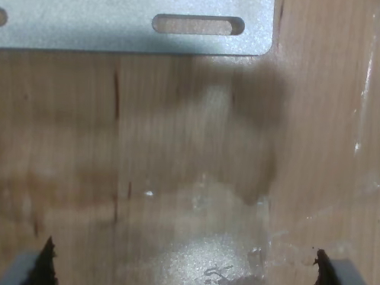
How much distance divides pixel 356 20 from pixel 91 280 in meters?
0.138

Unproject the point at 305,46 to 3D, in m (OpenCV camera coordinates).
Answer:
(0.043, -0.035, 0.172)

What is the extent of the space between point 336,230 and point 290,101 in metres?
0.056

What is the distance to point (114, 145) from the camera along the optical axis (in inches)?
6.59

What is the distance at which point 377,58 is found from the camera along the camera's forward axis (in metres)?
0.178

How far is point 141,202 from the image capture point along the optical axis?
0.173m

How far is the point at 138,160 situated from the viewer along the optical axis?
17.0cm

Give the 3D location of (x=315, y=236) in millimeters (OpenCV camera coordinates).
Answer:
(50, 38, 187)

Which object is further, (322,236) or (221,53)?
(322,236)

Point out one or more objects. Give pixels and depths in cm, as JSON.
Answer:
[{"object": "pale wooden tabletop", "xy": [76, 160], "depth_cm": 16.6}]

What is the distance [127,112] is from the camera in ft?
0.545

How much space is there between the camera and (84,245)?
0.172 m

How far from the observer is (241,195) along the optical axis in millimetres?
179

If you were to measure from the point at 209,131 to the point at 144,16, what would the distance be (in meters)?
0.047

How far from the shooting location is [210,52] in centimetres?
16.2

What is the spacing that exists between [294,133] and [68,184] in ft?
0.282

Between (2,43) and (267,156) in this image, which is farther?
(267,156)
